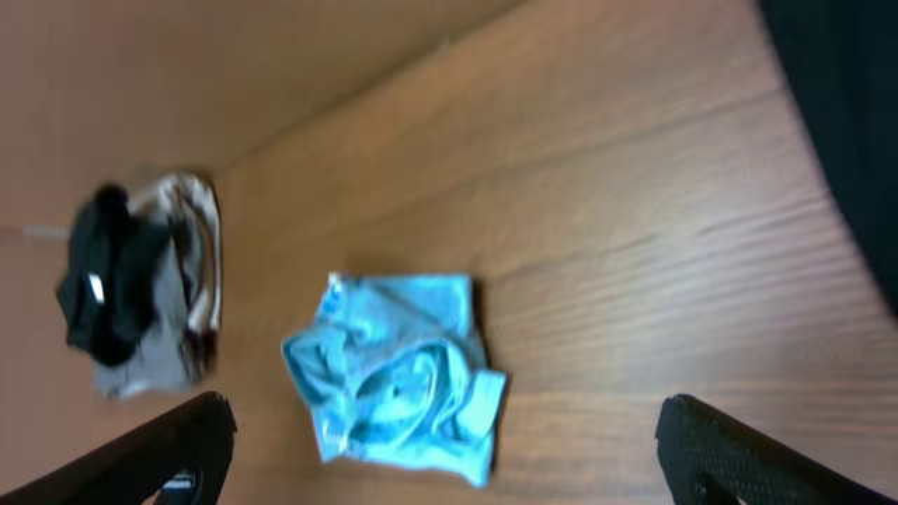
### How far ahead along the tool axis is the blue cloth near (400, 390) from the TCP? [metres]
0.268

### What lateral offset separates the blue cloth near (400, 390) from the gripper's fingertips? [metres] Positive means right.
-0.044

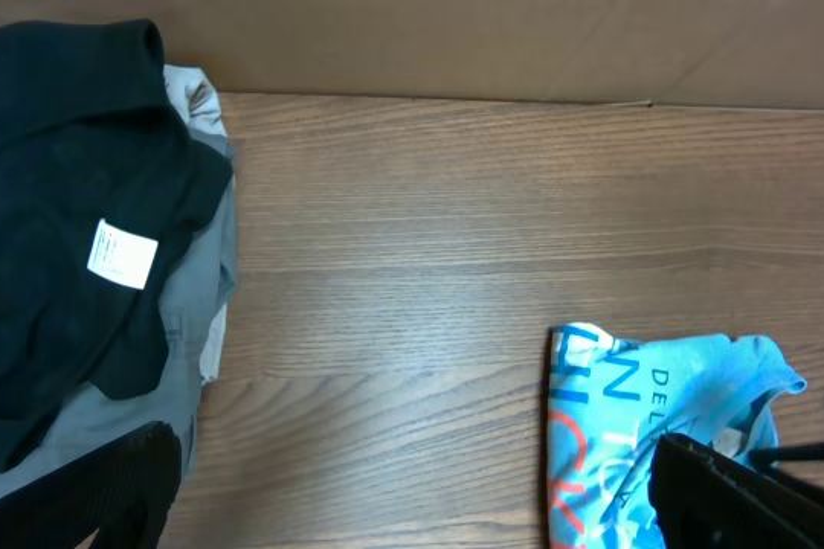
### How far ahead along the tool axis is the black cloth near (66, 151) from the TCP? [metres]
0.185

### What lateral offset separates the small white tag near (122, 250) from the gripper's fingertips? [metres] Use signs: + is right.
-0.147

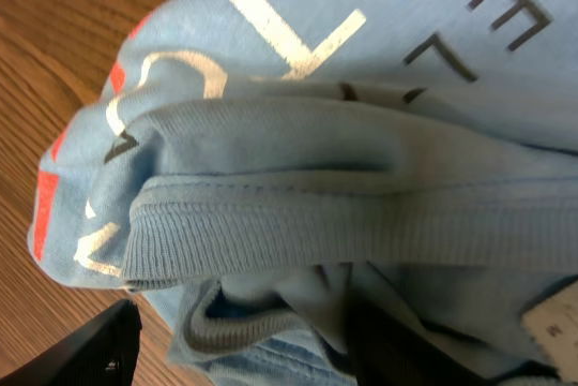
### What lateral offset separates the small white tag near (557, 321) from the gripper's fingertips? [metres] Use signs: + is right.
0.071

